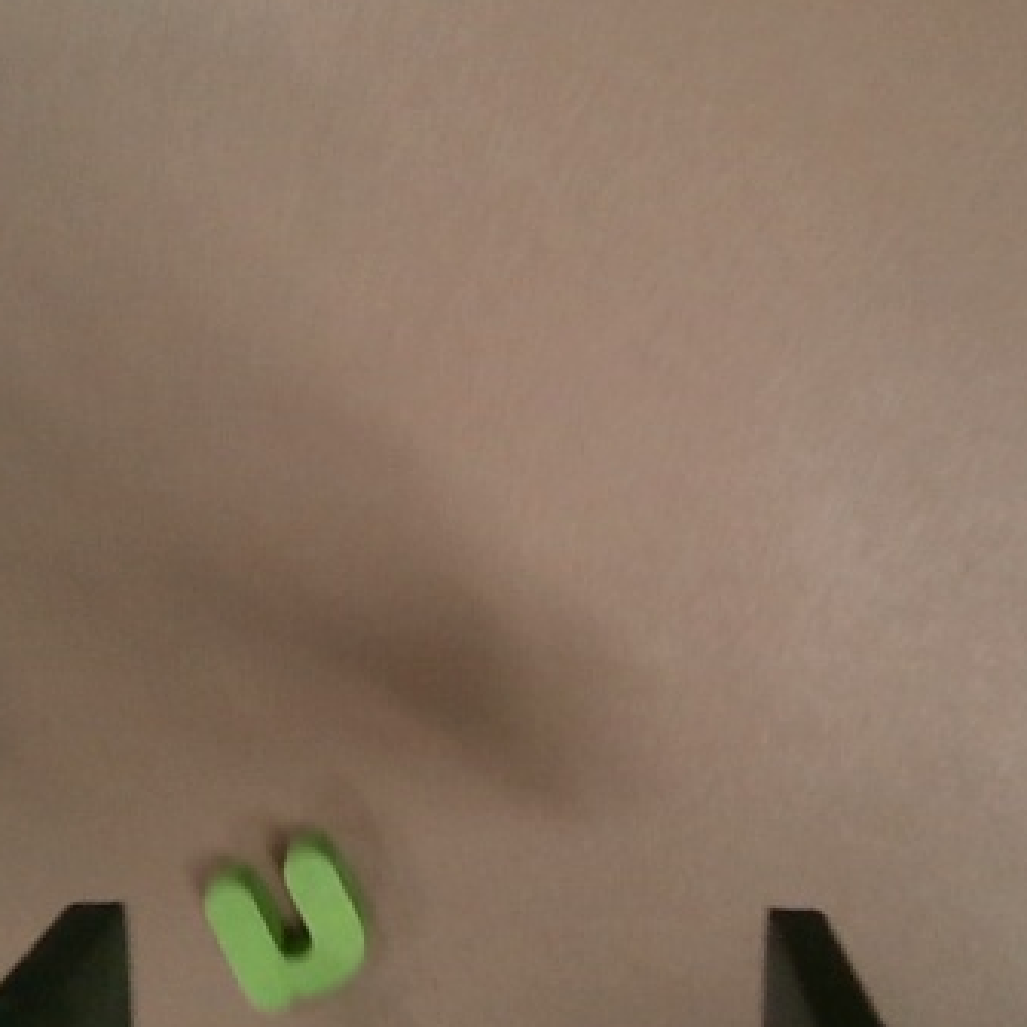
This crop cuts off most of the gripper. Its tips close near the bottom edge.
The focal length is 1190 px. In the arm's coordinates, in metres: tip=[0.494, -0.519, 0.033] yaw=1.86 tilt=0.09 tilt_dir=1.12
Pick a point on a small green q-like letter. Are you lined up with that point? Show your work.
Small green q-like letter: at (282, 964)
Where the gripper would land: (444, 868)
Error right in the image: about -0.027 m
Error up in the image: about -0.012 m
Image right, in the arm's axes = (cos(yaw), sin(yaw)) = (cos(1.86), sin(1.86)) = (-0.285, 0.958)
Image up, in the arm's axes = (-sin(yaw), cos(yaw)) = (-0.958, -0.285)
Move = error right * image right + error up * image up = -0.027 * (-0.285, 0.958) + (-0.012) * (-0.958, -0.285) = (0.019, -0.022) m
Goal = tip + move = (0.494, -0.519) + (0.019, -0.022) = (0.513, -0.541) m
Distance to move = sqrt(0.019^2 + (-0.022)^2) = 0.029 m
Lined up (within 0.02 m)? 0.029 >= 0.02, so no
